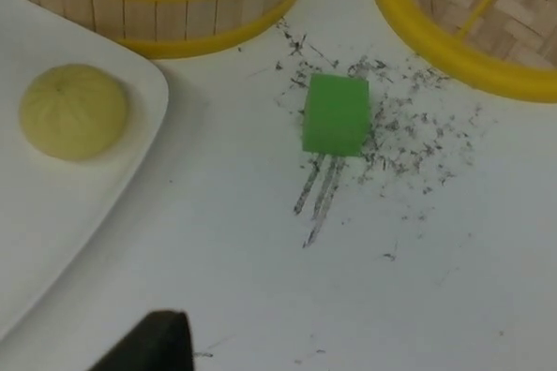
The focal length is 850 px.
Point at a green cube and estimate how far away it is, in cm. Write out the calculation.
Location: (337, 122)
Edge pixels: (333, 155), (341, 76)
Apparent span = sqrt((341 - 333)**2 + (155 - 76)**2) = 79 px
True span ~ 4.8 cm
Distance from the camera = focal length * true span / apparent span = 850 * 4.8 / 79 = 51.6 cm
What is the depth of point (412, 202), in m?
0.50
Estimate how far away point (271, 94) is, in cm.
53.3
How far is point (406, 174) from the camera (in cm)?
51.5
